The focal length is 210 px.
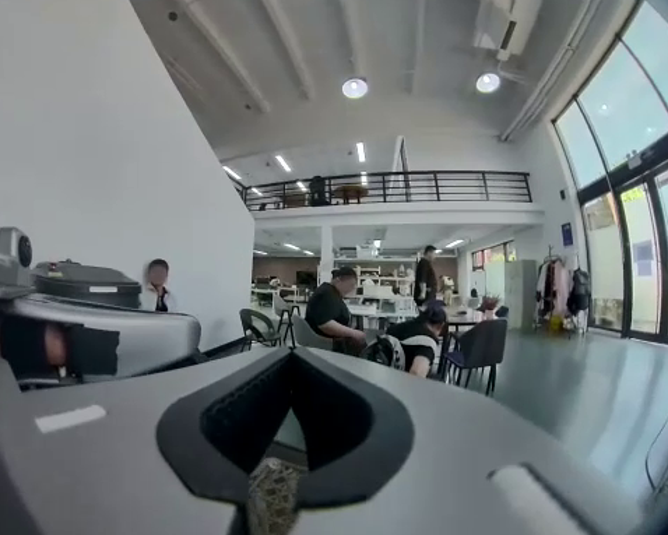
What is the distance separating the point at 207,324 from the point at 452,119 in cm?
640.5

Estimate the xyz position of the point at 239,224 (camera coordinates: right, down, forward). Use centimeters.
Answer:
(-132.1, -60.4, 272.7)

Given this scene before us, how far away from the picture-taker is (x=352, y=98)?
14.237ft

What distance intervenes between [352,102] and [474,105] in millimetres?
3074

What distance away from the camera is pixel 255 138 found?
4827 mm

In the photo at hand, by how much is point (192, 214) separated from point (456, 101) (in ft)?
20.229

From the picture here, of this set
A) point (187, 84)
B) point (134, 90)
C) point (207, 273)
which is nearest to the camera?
point (134, 90)

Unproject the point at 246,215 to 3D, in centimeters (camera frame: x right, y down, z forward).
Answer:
(-130.0, -77.1, 291.2)

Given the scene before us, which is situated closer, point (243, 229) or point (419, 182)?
point (243, 229)

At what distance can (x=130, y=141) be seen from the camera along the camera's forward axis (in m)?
0.997

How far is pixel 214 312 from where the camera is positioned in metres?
2.206

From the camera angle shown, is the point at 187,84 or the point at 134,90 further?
the point at 187,84

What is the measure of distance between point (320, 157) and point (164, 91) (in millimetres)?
5455

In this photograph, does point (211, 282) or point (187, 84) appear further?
point (187, 84)

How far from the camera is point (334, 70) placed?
3588 millimetres

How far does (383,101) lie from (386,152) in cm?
175.1

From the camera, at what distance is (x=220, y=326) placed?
2.297 meters

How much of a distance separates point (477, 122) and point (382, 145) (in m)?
2.630

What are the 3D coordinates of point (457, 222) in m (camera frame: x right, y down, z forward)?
(2.498, -0.844, 3.984)

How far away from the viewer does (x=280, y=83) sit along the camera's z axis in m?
3.792

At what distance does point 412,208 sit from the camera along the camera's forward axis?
4.037 metres

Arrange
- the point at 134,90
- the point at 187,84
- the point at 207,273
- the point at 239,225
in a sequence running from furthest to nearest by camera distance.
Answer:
the point at 187,84 > the point at 239,225 > the point at 207,273 > the point at 134,90

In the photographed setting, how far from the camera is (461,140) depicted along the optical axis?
436.7 cm
